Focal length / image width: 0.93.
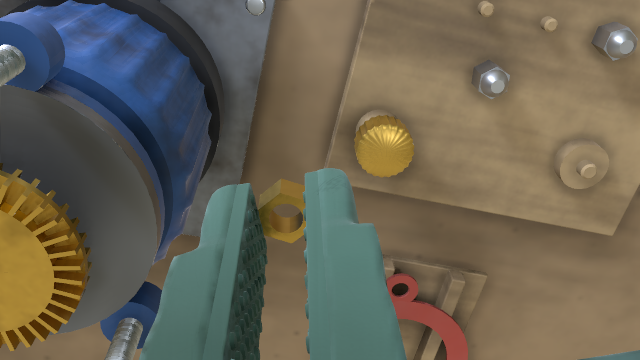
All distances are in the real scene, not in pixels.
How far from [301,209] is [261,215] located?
0.40 inches

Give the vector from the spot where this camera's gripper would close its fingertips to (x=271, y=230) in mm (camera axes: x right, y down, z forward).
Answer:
(-4, 5, 0)

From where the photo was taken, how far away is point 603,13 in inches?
10.46

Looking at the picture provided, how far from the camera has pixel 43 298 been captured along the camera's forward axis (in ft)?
0.52

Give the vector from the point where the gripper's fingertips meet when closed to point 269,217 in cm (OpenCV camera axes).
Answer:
(-0.4, 0.2, 0.0)

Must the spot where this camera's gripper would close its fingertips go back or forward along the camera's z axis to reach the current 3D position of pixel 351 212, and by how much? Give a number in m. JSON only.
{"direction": "back", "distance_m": 0.024}

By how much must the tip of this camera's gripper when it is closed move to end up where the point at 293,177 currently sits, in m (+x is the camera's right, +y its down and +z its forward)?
(-0.005, -0.009, 0.152)

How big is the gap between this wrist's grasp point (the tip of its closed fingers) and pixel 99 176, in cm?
5.8

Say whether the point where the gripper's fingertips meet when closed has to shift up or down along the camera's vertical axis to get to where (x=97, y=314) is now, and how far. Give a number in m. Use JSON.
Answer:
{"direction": "down", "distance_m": 0.035}

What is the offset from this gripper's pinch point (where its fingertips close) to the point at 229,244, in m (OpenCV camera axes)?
(-0.010, 0.005, -0.030)

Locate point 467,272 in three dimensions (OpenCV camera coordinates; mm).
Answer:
(82, 51, 331)

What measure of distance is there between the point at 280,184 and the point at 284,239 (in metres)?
0.01

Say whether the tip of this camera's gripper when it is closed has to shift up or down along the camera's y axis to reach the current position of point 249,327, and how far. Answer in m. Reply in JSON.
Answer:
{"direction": "down", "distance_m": 0.020}

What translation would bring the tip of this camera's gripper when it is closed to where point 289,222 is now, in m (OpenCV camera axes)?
(0.001, 0.003, 0.006)

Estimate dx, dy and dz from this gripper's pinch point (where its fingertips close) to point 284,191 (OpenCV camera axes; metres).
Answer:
(0.000, -0.005, -0.003)

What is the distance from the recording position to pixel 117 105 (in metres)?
0.18

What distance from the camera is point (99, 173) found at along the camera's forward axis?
170 millimetres

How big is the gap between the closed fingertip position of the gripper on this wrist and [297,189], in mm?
6

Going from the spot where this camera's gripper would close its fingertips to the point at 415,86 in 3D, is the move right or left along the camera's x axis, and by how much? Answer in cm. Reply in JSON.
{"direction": "right", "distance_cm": 5.3}

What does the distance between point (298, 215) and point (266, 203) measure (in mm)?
13
